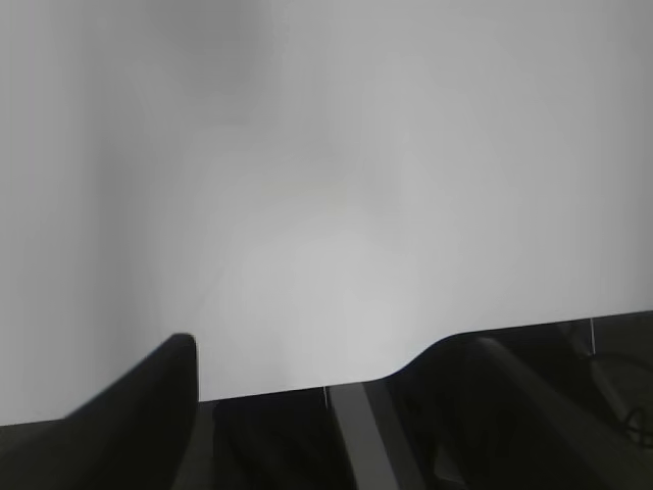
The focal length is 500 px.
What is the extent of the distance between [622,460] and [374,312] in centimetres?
24.9

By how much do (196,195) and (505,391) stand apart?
266 millimetres

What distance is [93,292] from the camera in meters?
0.336

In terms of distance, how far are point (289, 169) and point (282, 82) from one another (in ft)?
0.183

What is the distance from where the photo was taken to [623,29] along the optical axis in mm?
302

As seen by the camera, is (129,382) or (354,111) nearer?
(129,382)

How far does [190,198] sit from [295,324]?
0.107 meters

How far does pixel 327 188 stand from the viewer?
0.320 m

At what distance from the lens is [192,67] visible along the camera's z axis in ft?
1.061

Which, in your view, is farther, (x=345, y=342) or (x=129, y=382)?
(x=345, y=342)

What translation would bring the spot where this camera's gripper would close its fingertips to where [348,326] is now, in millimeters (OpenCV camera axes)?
(10, 29, 202)

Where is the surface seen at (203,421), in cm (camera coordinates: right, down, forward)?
(-8.3, 12.5, 33.2)

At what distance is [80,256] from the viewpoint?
0.336m

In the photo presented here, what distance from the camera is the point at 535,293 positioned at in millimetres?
312

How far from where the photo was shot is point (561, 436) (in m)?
0.079

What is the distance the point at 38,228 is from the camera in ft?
1.106

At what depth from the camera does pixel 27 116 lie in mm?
334

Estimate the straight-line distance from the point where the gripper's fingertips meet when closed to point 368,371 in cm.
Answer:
21.1

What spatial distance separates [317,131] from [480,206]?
0.112m

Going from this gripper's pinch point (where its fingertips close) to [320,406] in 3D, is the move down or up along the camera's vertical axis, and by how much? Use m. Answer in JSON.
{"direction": "down", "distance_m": 0.082}

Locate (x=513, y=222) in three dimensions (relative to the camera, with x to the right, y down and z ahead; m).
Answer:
(0.114, -0.006, 0.311)

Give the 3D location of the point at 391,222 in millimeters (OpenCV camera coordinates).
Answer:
(39, -6, 317)

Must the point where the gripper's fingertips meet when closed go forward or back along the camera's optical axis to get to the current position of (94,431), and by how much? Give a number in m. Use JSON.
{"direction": "back", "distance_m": 0.042}

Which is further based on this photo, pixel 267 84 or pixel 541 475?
pixel 267 84

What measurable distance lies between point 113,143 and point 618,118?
0.316 m
